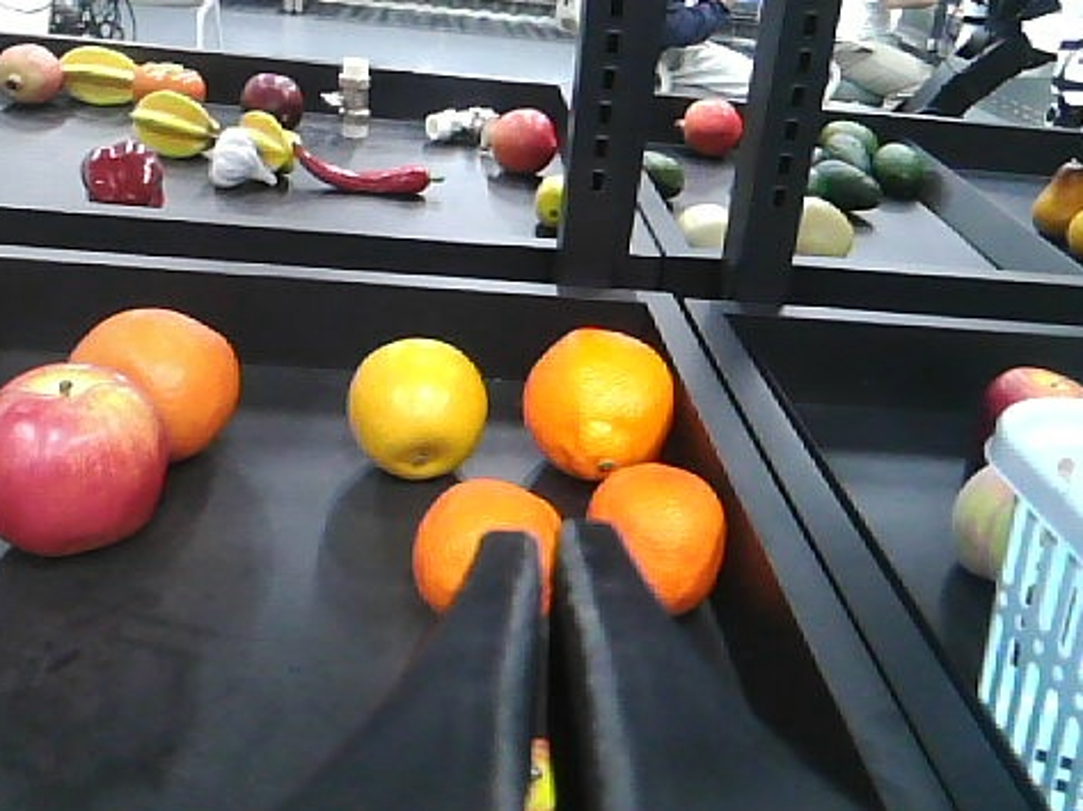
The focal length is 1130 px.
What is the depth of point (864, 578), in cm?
52.0
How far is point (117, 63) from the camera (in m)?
1.454
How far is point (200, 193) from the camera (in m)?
1.175
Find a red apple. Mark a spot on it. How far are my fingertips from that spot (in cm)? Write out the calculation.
Where the fingertips would meet: pixel (547, 602), depth ≈ 12.0 cm
Red apple: pixel (67, 445), depth ≈ 54.6 cm
Ahead = object depth - fingertip depth = 54.6 - 12.0 = 42.6 cm
Right of the fingertips ≈ -22.8 cm
Down from the fingertips ≈ 3.0 cm
Total distance = sqrt(ahead^2 + right^2 + down^2) = sqrt(42.6^2 + (-22.8)^2 + 3.0^2) = 48.4 cm
